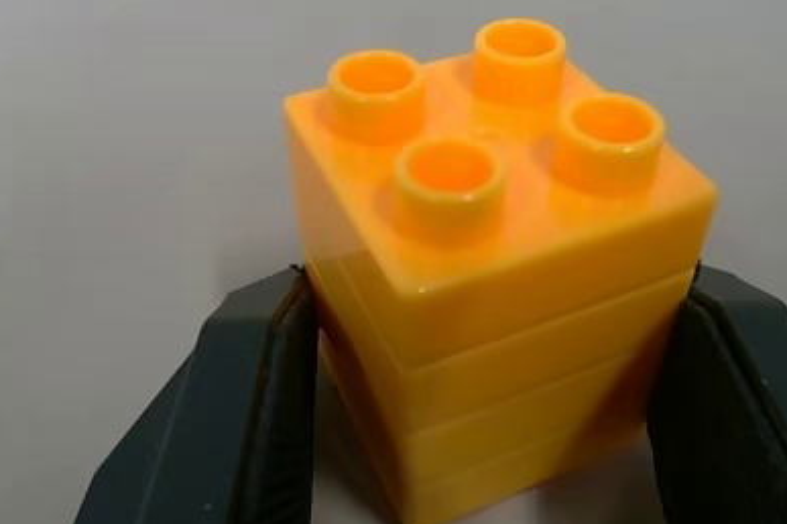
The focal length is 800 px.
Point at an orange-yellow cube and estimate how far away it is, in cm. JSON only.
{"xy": [493, 275], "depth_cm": 6.8}
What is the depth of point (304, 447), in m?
0.085
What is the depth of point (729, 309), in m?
0.078
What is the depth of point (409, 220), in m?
0.070
